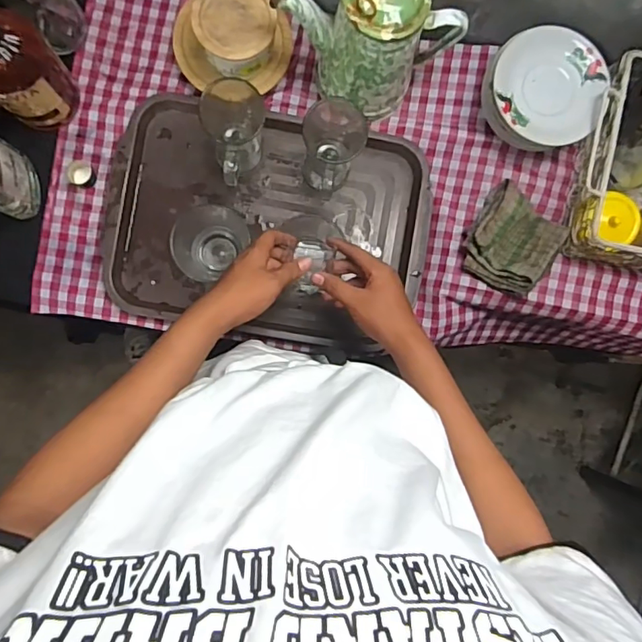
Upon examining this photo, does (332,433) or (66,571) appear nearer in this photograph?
(66,571)

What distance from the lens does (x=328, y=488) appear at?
29.5 centimetres

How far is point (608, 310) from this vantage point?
0.733m

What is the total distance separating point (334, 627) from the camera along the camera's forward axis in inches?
8.46

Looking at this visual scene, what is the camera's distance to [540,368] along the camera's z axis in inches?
59.62

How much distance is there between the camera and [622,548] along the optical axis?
1.537m

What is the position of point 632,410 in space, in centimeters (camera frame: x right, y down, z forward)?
(87.7, 25.3, 146.4)

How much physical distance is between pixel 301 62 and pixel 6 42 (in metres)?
0.367

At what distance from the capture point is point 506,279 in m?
0.702

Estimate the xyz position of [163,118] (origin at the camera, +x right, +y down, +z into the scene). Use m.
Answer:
(-0.219, -0.282, 0.723)

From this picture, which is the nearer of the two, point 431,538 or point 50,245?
point 431,538

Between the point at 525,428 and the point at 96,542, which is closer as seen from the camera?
the point at 96,542

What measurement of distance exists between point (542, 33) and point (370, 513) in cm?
65.1

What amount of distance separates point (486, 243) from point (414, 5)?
0.290 meters

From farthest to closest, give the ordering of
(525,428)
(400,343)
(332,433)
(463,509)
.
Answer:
(525,428)
(400,343)
(463,509)
(332,433)

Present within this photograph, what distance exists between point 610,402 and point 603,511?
1.058ft

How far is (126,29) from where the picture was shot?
734 mm

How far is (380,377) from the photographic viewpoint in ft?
1.397

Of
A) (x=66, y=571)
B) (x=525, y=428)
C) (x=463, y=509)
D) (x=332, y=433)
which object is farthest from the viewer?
(x=525, y=428)

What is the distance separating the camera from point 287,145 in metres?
0.745

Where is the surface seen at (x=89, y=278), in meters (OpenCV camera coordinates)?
(-0.321, -0.059, 0.721)

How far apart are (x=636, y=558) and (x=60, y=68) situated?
1.842 metres

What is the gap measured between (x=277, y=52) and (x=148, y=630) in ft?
2.287
